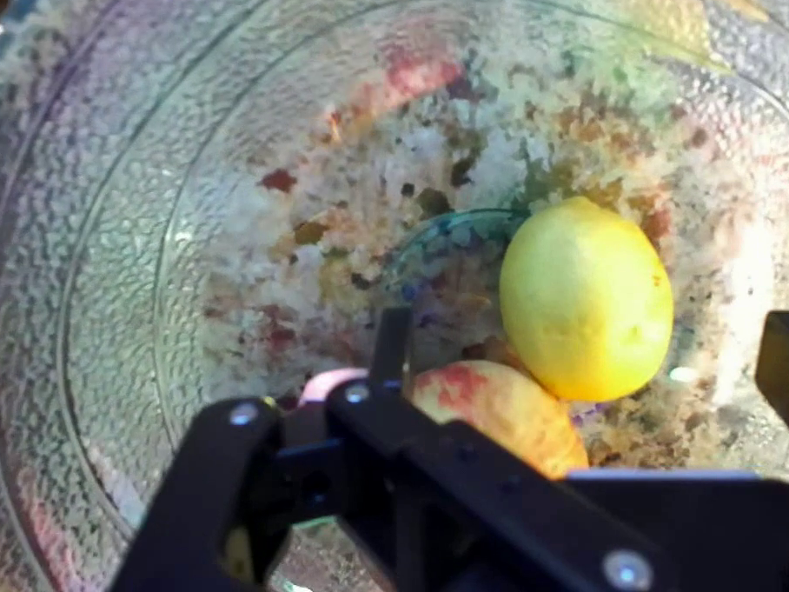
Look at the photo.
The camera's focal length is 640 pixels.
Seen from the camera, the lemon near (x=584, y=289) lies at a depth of 0.20m.
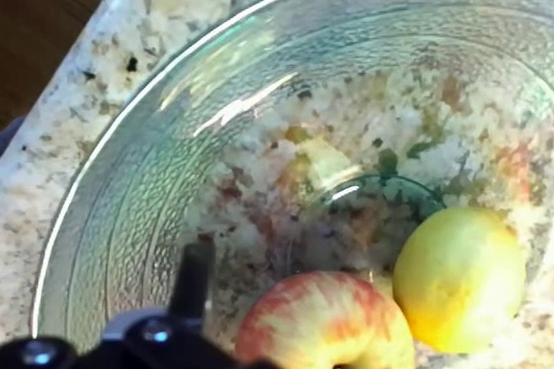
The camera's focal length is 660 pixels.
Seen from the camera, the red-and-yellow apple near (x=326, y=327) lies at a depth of 0.28m.
